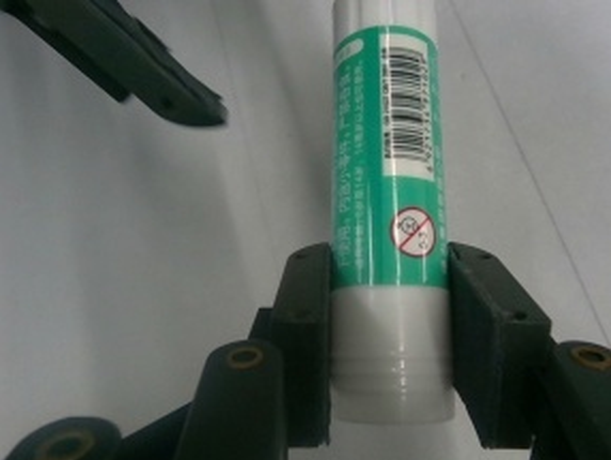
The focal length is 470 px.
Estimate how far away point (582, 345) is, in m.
0.071
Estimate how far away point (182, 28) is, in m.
0.187
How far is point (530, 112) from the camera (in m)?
0.165
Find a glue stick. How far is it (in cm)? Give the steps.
Pixel: (389, 294)
Opposite edges: (334, 211), (443, 211)
Span in the image = 443 − 334 = 109 px
True span ≈ 1.9 cm
Distance from the camera = focal length × true span ÷ span in the image = 470 × 1.9 ÷ 109 = 8.2 cm
